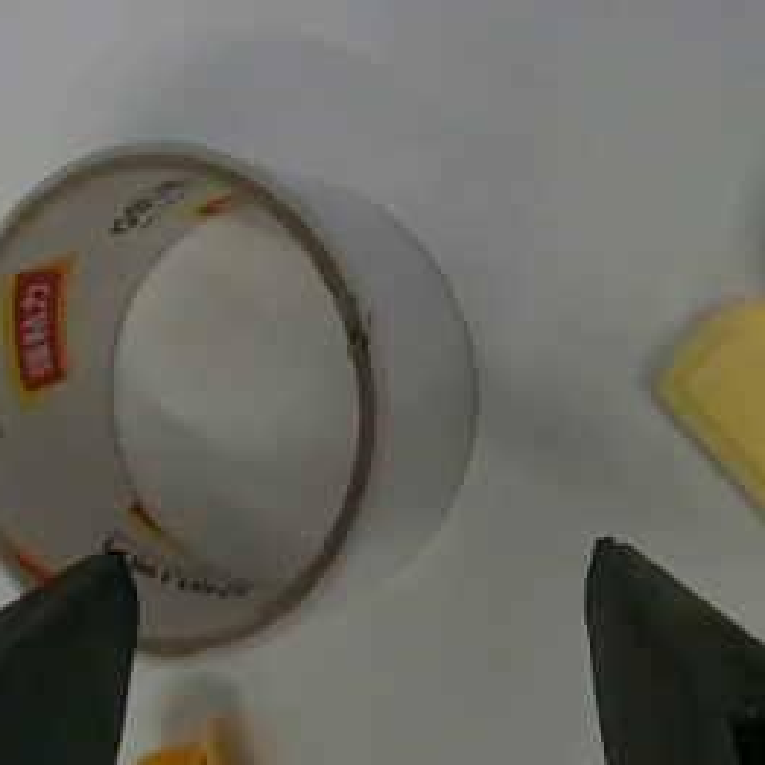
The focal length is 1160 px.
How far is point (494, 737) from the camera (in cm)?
21.7
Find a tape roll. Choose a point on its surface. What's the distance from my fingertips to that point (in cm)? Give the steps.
Where the fingertips would meet: pixel (359, 572), depth ≈ 14.9 cm
Tape roll: pixel (48, 480), depth ≈ 22.0 cm
Forward = object depth - fingertip depth = 22.0 - 14.9 = 7.1 cm
Right of the fingertips ≈ -6.2 cm
Down from the fingertips ≈ -0.8 cm
Total distance = √(forward² + right² + down²) = √(7.1² + (-6.2)² + (-0.8)²) = 9.5 cm
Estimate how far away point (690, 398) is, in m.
0.187
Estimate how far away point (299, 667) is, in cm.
23.1
